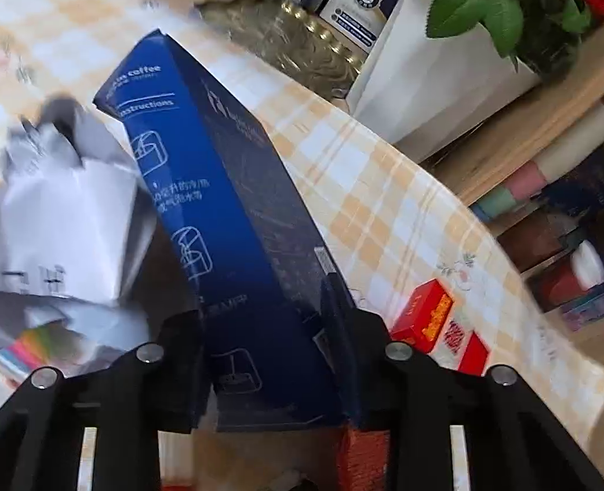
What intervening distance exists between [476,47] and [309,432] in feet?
1.01

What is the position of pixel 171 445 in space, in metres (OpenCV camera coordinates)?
(-0.057, 0.096, 0.140)

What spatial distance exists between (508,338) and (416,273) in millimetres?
144

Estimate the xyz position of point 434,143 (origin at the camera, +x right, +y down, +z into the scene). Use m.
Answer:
(0.146, -0.107, 0.360)

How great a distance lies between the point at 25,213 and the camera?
94mm

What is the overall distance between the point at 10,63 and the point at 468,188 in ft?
1.38

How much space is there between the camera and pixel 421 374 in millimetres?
74

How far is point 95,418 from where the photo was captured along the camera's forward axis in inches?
2.56

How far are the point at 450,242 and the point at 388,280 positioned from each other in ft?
0.36

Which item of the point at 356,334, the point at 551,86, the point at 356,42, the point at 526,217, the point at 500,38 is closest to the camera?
the point at 356,334

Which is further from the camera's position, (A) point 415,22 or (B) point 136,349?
(A) point 415,22

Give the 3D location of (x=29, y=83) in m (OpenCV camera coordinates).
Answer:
(-0.188, -0.106, 0.173)

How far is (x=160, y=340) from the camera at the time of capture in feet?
0.28

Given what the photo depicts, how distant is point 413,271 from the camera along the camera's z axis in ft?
0.94

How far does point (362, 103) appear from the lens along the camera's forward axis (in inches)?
14.24

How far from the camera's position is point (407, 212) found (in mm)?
317

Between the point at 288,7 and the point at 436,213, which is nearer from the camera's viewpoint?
the point at 436,213

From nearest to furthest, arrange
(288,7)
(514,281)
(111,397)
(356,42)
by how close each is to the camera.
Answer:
1. (111,397)
2. (514,281)
3. (288,7)
4. (356,42)

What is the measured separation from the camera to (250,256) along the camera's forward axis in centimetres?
9.6

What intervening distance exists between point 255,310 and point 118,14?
0.31 meters

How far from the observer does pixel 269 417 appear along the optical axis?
89 millimetres

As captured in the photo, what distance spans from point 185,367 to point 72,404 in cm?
2.9

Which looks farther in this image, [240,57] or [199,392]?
[240,57]
